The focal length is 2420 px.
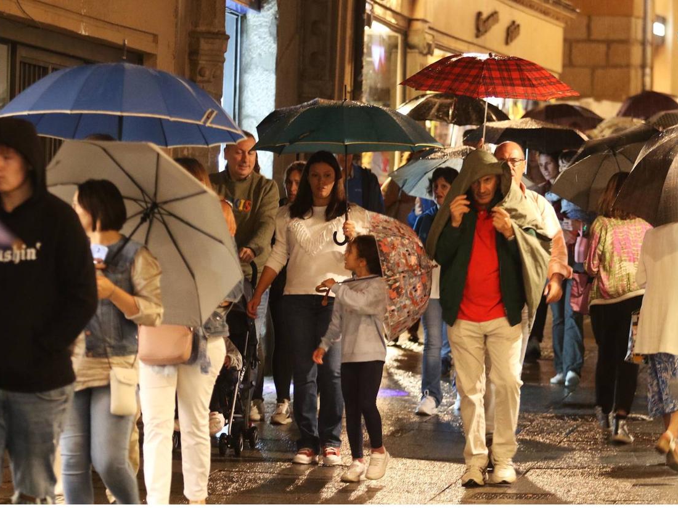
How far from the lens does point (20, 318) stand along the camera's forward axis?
9.76 m

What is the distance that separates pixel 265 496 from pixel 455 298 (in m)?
1.79

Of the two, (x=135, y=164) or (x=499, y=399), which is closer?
(x=135, y=164)

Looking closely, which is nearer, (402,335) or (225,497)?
(225,497)

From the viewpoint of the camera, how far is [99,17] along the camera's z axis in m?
18.8

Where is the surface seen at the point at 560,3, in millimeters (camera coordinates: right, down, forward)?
(4497, -5091, 49188)

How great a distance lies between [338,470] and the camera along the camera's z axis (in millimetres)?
15820

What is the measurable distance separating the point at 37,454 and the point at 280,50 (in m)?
16.5

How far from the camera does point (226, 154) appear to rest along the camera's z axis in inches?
691

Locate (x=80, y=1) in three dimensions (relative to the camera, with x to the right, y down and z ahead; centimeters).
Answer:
(-195, -190, 1827)

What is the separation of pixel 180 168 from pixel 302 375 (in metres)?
4.74

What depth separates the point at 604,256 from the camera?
1900cm

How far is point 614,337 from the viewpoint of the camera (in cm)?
1909

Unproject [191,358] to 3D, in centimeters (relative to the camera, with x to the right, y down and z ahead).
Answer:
(-77, 54, 1268)

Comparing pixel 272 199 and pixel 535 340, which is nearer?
pixel 272 199

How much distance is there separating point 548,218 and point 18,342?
7.93 metres

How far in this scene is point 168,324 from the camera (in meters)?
12.2

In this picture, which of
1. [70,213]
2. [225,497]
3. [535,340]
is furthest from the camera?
[535,340]

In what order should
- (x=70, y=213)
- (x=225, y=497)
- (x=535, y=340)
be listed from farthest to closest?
(x=535, y=340) > (x=225, y=497) > (x=70, y=213)

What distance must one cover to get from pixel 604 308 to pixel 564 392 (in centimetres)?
380

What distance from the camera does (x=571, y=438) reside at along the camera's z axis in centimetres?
1856

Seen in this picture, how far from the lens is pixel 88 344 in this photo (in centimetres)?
1091

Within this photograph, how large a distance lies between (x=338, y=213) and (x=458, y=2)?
23.4 metres
